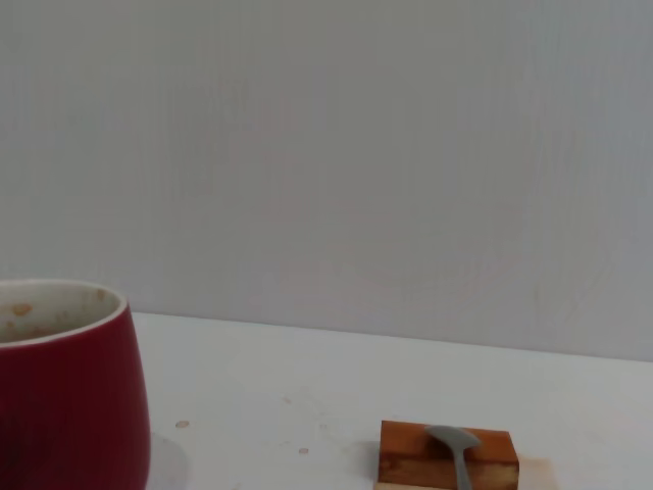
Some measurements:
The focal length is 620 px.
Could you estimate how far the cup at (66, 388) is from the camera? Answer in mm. 202
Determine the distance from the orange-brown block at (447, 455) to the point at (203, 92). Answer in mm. 283
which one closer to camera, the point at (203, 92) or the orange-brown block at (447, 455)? orange-brown block at (447, 455)
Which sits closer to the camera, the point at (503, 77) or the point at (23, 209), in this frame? point at (503, 77)
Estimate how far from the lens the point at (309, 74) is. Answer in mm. 410
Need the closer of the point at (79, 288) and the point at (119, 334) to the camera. point at (119, 334)
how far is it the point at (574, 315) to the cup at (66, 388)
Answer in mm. 340
